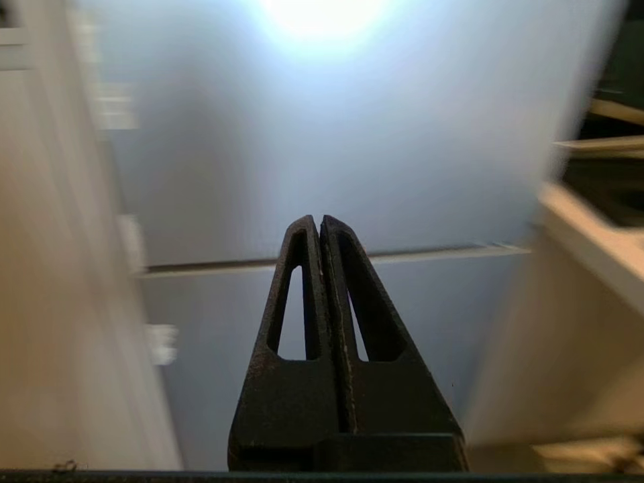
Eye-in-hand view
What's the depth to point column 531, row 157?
62.2 cm
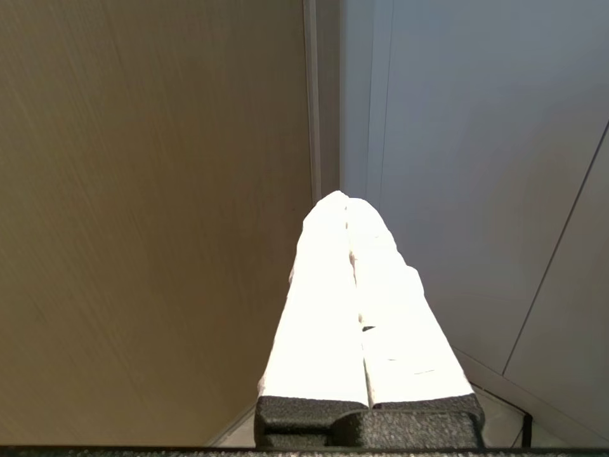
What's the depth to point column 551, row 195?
85.0 cm
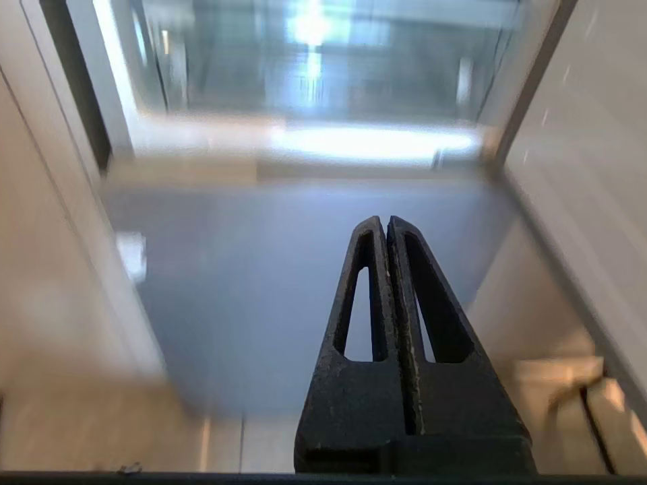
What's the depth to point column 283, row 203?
61.0 cm
